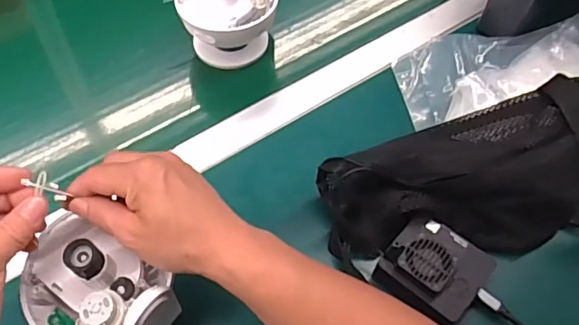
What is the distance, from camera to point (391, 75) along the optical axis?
1.967 ft

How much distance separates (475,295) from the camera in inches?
17.90

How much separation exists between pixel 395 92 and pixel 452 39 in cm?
10.3

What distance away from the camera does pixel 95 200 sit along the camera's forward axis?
1.195ft

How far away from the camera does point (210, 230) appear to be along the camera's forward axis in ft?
1.125

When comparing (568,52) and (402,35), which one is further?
(402,35)

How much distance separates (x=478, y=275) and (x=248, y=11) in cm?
35.5

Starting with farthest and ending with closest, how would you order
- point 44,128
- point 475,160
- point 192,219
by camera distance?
point 44,128 → point 475,160 → point 192,219

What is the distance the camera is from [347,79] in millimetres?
597

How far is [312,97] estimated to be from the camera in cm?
58.7

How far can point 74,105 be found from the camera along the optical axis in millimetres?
998

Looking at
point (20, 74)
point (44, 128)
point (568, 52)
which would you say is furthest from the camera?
point (44, 128)

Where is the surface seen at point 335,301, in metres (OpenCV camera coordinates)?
(0.029, 0.089, 0.336)

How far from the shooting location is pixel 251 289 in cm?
34.4

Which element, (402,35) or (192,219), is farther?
(402,35)

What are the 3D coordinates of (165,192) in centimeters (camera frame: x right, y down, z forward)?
(-8.5, 2.1, 34.3)

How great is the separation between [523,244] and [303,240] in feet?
0.656

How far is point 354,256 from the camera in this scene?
1.632ft

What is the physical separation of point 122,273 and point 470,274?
0.287 metres

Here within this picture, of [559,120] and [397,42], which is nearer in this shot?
[559,120]

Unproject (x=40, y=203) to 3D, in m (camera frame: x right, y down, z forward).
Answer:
(-0.174, 0.029, 0.346)

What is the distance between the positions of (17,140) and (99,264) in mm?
718

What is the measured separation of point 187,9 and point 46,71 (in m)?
0.468
